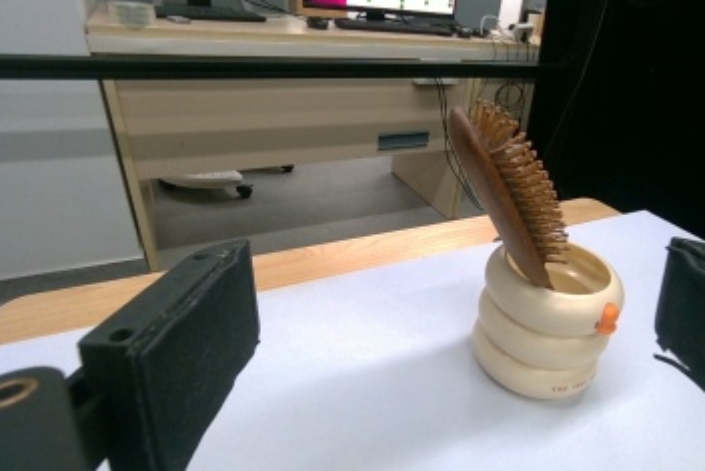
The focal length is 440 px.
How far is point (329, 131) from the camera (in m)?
1.492
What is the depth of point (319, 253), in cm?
52.1
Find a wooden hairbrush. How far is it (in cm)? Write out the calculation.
Position in the image: (507, 175)
Endpoints: (486, 207), (547, 174)
Span in the image = sqrt((547 - 486)^2 + (207 - 174)^2) = 69 px
Physical span: about 4.3 cm
Depth = focal length * physical span / span in the image = 440 * 4.3 / 69 = 27.4 cm
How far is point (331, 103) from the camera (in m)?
1.441
